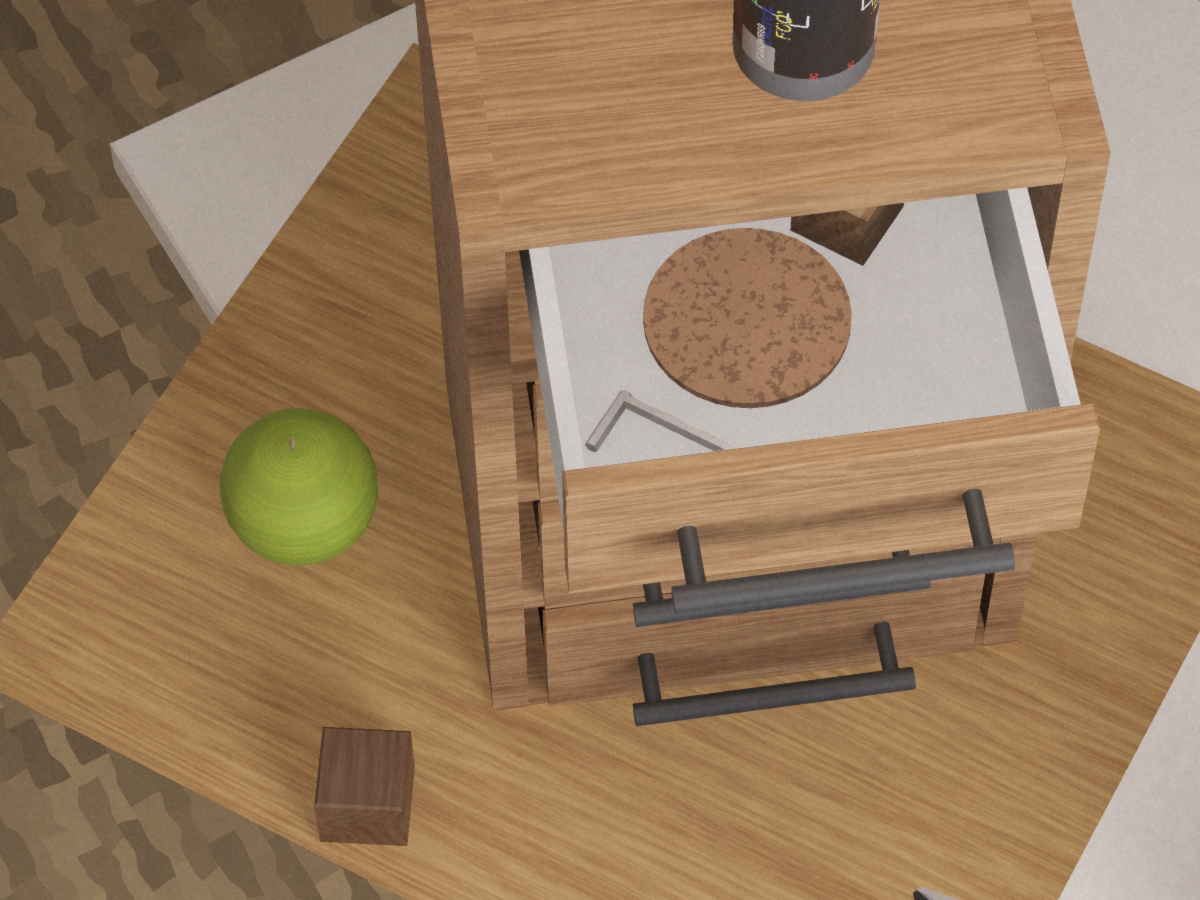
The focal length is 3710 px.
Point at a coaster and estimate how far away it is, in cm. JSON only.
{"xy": [747, 318], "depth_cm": 155.2}
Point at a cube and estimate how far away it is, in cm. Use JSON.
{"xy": [364, 786], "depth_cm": 175.5}
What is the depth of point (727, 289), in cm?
155.9
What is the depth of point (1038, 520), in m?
1.50
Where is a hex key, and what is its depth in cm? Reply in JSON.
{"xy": [654, 416], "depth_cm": 152.7}
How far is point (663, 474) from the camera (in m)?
1.43
